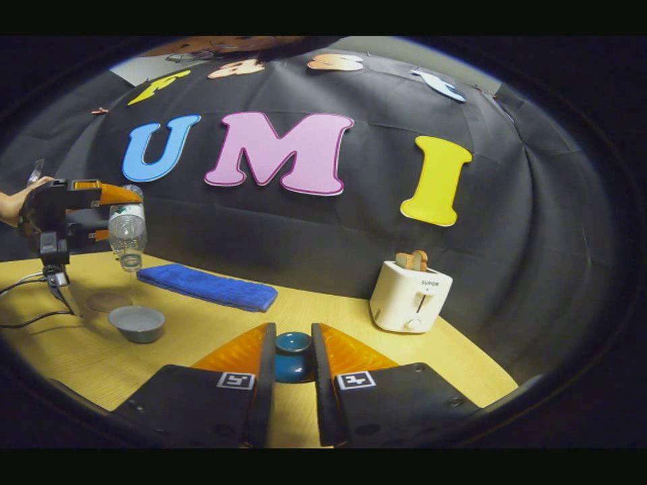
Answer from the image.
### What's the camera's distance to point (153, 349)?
0.185 meters

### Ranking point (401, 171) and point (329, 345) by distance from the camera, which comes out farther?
point (401, 171)

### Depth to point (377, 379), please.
0.066 meters

